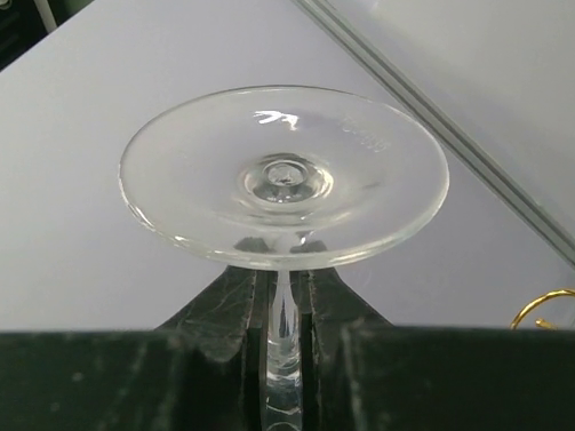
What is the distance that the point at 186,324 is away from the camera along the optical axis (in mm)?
85

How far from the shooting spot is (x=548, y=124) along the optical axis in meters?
0.717

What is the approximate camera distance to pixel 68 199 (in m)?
0.712

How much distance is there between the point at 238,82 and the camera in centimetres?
80.2

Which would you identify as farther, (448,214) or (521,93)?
(448,214)

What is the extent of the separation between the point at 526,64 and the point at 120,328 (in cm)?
67.4

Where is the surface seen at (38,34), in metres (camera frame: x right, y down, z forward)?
(-1.128, -0.818, 2.208)

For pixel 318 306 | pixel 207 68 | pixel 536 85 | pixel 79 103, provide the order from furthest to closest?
pixel 207 68 > pixel 79 103 > pixel 536 85 > pixel 318 306

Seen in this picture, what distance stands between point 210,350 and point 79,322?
0.721 m

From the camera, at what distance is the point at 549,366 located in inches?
1.32

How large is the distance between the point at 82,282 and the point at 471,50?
2.139ft

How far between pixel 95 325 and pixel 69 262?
3.76 inches

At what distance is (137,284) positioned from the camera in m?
0.716

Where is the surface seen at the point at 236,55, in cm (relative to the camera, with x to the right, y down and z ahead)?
(-8.5, -26.5, 80.8)

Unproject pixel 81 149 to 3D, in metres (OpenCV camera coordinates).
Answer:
(-0.303, -0.098, 0.727)

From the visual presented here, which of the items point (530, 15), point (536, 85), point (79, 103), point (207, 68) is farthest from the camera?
point (207, 68)

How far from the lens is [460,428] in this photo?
3.1 cm

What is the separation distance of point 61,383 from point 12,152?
776 mm

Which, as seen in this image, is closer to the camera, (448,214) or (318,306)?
(318,306)

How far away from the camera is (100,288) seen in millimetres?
704

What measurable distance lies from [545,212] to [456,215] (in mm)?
164

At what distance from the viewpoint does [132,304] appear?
2.331ft

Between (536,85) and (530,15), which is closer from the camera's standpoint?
(530,15)
